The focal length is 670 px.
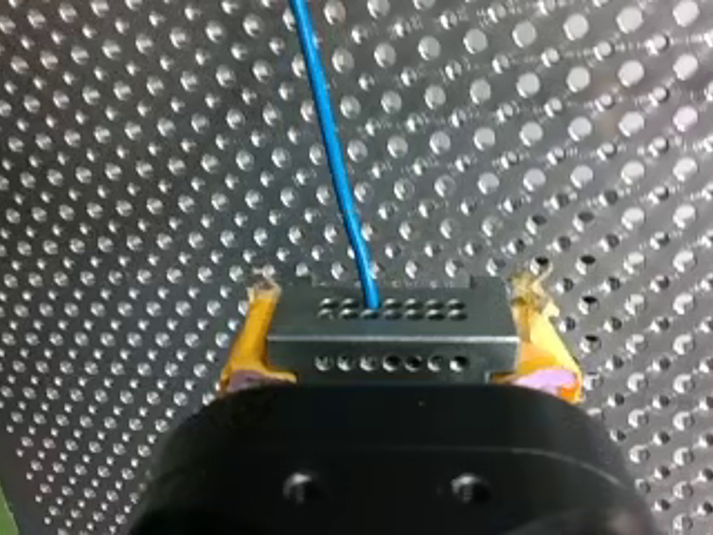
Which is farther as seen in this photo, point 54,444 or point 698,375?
point 54,444

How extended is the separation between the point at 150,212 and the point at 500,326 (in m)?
0.303

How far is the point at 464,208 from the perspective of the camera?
337 mm

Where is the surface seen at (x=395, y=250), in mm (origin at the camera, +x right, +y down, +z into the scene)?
(21, -9, 360)

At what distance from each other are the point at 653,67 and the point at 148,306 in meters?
0.298

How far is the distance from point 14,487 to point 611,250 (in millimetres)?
465

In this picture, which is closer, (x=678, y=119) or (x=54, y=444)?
(x=678, y=119)

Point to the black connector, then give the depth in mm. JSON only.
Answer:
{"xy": [386, 339], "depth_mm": 108}

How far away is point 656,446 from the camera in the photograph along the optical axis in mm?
345

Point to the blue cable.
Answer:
(335, 143)

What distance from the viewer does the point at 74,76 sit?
14.27 inches

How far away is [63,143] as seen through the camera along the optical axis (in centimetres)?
38.2

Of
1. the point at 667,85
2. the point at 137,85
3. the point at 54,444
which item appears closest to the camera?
the point at 667,85

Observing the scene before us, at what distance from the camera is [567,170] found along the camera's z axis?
31.2 cm

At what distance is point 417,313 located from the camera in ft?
0.372

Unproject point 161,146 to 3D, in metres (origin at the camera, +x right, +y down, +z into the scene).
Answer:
(-0.102, -0.064, 0.362)

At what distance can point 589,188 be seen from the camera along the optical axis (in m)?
0.311

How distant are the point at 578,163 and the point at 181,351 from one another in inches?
9.81

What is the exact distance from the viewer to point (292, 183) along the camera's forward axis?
34.8 centimetres
